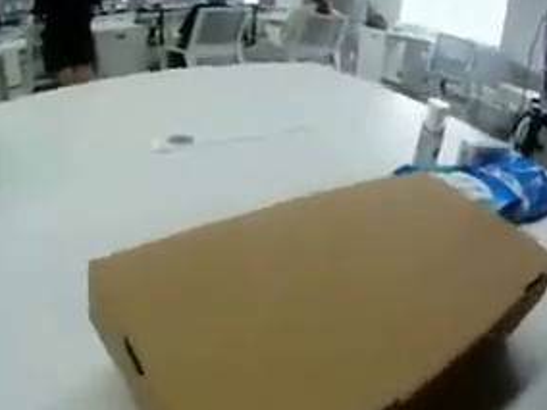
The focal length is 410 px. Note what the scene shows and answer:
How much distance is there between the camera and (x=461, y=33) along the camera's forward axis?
432.8 cm

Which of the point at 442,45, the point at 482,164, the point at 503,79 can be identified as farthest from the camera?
the point at 442,45

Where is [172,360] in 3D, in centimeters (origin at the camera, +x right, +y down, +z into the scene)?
(-4.2, 6.4, 15.6)

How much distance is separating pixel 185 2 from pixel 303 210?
3.427m

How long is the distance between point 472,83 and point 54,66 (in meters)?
4.093

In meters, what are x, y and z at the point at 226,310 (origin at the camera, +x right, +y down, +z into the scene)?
(-0.022, 0.049, 0.184)

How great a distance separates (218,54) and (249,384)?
292.5 centimetres

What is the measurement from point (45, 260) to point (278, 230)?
0.244m

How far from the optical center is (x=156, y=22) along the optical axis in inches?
130.70

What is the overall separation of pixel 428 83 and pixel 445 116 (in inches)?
179.55

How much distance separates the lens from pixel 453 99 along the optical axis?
4.346 metres

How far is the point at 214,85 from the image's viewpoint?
950mm

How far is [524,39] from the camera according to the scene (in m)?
3.692

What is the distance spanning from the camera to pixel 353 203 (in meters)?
0.285

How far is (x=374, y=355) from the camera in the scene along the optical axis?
17.1 cm

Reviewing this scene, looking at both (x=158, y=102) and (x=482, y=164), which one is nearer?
(x=482, y=164)

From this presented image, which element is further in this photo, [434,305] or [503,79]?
[503,79]

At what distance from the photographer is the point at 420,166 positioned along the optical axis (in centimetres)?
54.7

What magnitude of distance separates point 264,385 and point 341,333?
0.047 m

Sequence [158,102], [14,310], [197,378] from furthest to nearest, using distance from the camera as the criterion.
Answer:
[158,102] > [14,310] > [197,378]

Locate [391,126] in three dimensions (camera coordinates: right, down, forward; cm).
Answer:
(23.9, -16.7, 79.7)

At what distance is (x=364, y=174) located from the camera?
0.566 metres

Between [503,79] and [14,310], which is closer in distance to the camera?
[14,310]
